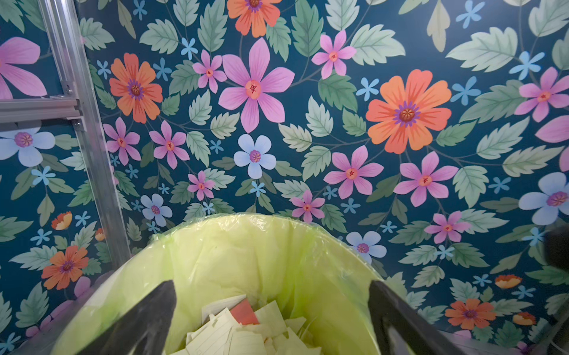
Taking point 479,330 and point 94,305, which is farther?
point 479,330

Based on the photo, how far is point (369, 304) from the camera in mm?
94

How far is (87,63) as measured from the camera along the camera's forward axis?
0.40 meters

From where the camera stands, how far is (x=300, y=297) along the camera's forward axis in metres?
0.28

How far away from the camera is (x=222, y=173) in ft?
1.43

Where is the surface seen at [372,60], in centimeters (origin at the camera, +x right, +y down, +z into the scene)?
(15.1, -17.2, 30.7)

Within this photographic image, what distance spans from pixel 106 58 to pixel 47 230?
13.66 inches

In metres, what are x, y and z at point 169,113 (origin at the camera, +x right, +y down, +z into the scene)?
(-0.218, -0.127, 0.411)

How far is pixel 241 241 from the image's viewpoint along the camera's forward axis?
288 mm

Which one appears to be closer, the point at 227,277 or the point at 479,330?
the point at 227,277

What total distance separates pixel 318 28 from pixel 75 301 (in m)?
0.73

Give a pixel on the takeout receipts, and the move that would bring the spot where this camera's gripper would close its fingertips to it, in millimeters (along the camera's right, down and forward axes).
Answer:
(233, 331), offset (-56, 145, 176)

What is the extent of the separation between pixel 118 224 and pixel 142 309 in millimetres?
584

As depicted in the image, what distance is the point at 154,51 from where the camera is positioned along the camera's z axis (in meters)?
0.37

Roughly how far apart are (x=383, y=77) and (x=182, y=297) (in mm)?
415

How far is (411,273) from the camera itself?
425 mm

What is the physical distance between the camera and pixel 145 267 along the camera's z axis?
0.20m
